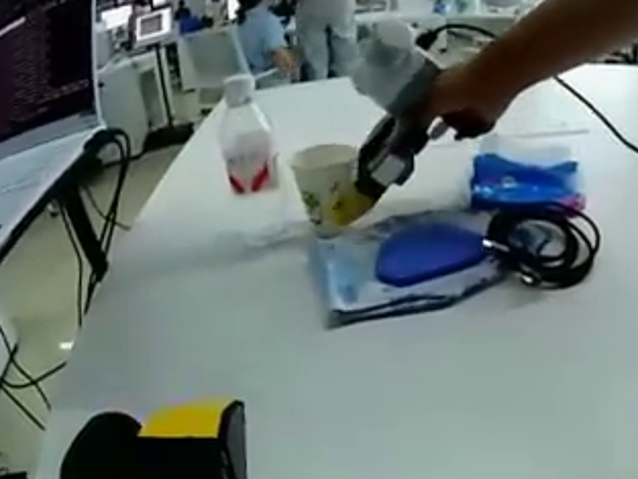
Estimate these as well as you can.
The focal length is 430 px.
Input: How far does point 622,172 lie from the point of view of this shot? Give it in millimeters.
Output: roughly 478 mm
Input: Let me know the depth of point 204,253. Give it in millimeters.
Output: roughly 483 mm
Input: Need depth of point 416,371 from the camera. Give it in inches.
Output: roughly 11.5 in
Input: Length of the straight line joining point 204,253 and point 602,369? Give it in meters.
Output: roughly 0.410 m
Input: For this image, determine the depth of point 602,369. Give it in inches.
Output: roughly 9.7 in
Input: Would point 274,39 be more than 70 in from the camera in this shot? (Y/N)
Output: Y
